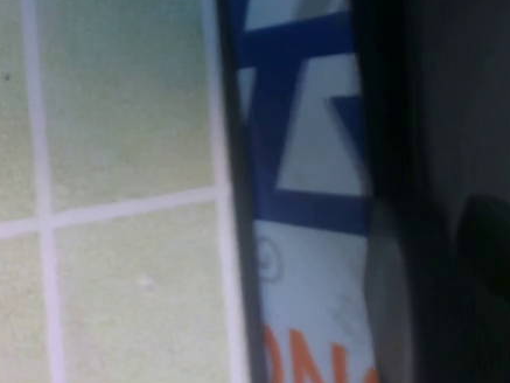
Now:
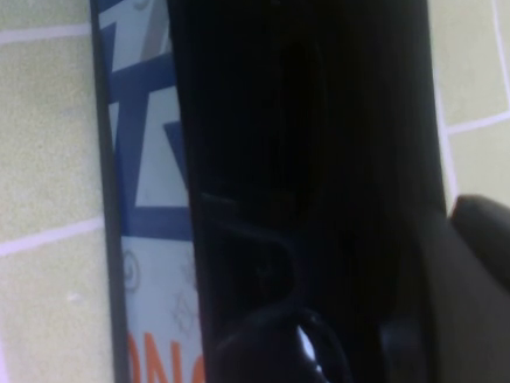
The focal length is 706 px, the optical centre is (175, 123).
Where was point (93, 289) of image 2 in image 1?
[169, 274]
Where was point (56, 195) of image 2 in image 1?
[139, 161]
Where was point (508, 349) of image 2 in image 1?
on the gripper
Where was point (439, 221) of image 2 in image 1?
on the gripper
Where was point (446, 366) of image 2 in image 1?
on the gripper
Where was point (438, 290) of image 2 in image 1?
on the gripper
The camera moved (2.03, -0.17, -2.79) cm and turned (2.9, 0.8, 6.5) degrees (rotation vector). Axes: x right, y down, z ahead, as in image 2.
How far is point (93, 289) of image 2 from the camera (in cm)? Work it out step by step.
Same point in image 1: (169, 274)
Lens distortion: small
Without the rotation = (169, 274) rotated by (-2.9, -0.8, -6.5) degrees = (178, 312)
Shift in x = 178 − 93 = 85 px
Pixels from centre = 178 − 175 = 3 px
Depth = (focal length × move right − pixels from centre × move ahead) / shift = (706 × 2.03 − 3 × (-2.79)) / 85 = (1433.18 − (-8.37)) / 85 = 1441.55 / 85 = 17.0 cm
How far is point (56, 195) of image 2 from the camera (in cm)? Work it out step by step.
Same point in image 1: (139, 161)
Lens distortion: small
Without the rotation = (139, 161) rotated by (-2.9, -0.8, -6.5) degrees = (136, 201)
Shift in x = 136 − 56 = 80 px
Pixels from centre = 136 − 175 = -39 px
Depth = (focal length × move right − pixels from centre × move ahead) / shift = (706 × 2.03 − (-39) × (-2.79)) / 80 = (1433.18 − 108.81) / 80 = 1324.37 / 80 = 16.6 cm
